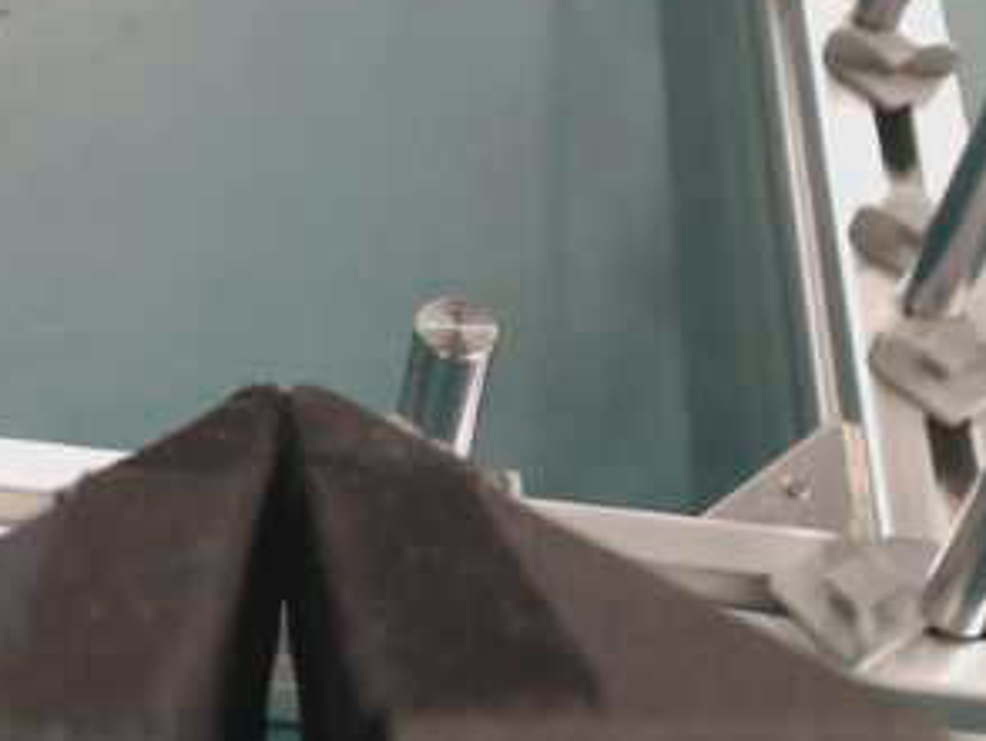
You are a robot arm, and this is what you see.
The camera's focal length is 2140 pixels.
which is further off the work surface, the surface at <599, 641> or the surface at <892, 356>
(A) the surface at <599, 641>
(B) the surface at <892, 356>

A

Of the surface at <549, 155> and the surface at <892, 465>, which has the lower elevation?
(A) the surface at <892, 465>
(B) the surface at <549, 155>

B

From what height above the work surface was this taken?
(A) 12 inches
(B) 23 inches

A

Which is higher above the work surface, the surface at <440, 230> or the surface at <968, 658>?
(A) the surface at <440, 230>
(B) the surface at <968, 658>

B

